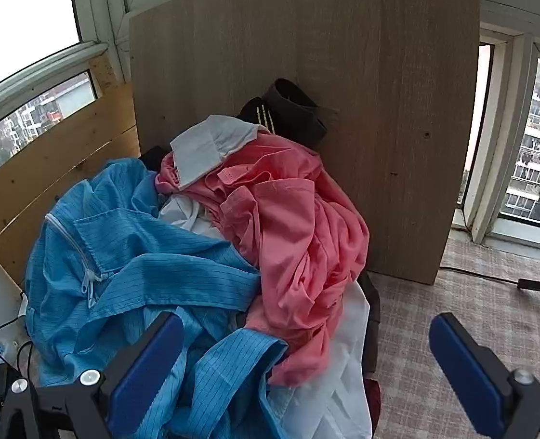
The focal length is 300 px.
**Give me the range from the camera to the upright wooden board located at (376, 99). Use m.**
~0.276m.

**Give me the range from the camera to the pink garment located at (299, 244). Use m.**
~0.252m.

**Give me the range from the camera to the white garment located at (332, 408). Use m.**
~0.239m.

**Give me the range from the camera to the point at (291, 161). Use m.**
~0.299m.

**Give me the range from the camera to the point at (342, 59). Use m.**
~0.269m.

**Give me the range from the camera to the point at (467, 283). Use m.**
~0.352m.

